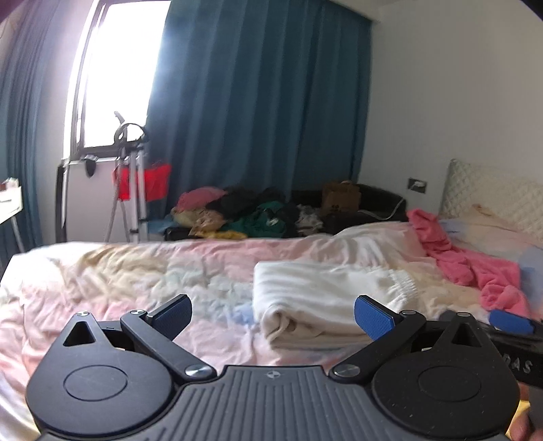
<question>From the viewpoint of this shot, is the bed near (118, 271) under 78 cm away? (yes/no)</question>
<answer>Yes.</answer>
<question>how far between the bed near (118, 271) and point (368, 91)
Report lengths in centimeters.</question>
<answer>229.1</answer>
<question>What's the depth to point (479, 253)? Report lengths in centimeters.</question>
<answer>83.5</answer>
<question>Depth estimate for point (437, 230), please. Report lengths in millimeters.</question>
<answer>951</answer>
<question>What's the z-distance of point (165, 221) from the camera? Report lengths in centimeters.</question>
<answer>147.6</answer>
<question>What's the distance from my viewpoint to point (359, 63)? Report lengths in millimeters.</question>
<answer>1781</answer>
